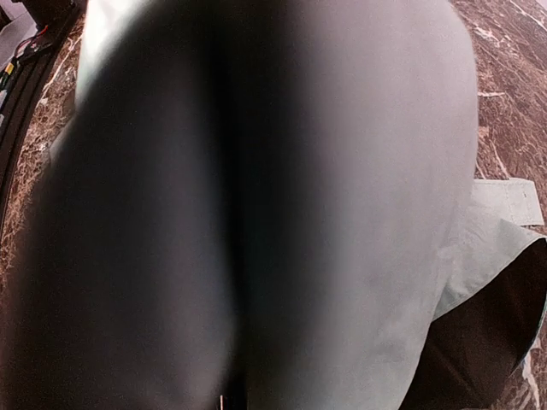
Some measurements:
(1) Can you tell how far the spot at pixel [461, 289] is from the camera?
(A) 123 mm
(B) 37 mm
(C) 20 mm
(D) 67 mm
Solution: A
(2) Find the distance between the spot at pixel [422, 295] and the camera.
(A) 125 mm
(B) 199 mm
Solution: A
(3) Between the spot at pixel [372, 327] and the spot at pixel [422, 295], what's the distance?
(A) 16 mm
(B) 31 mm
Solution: B
